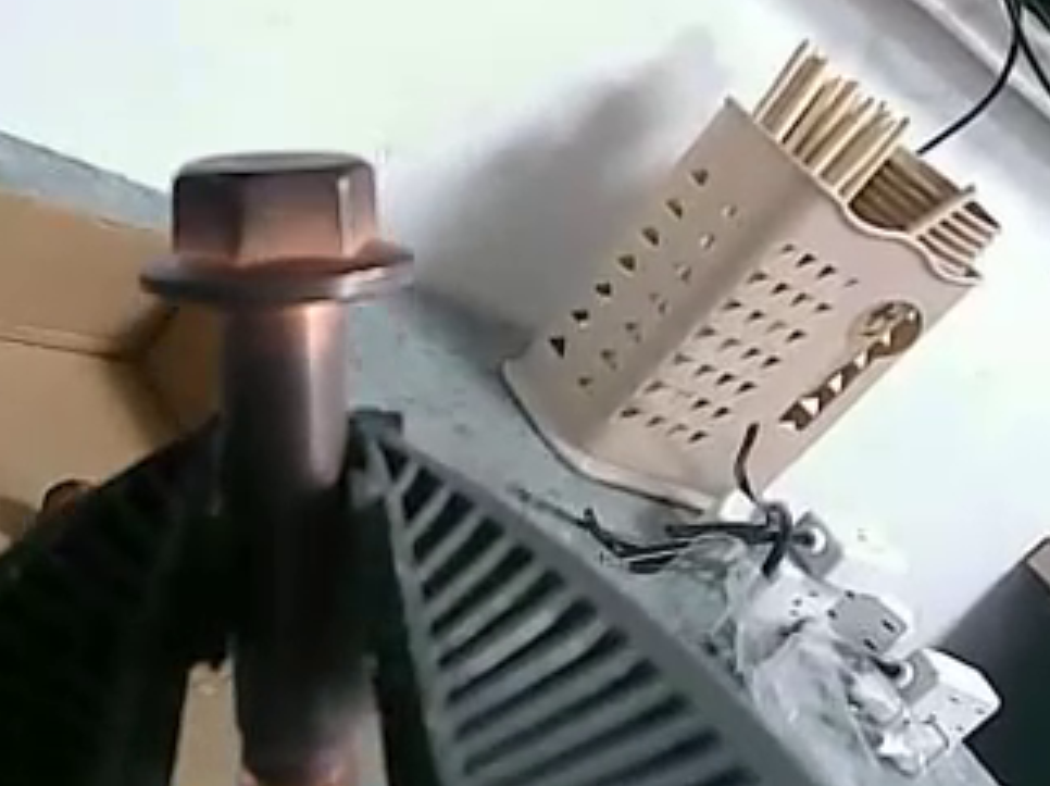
Query: How big is the cream perforated holder along its longest side?
Result: 20.0 centimetres
Query: How far is the copper bolt at (275,239) to the cream perforated holder at (803,246)?
Result: 51.2 centimetres
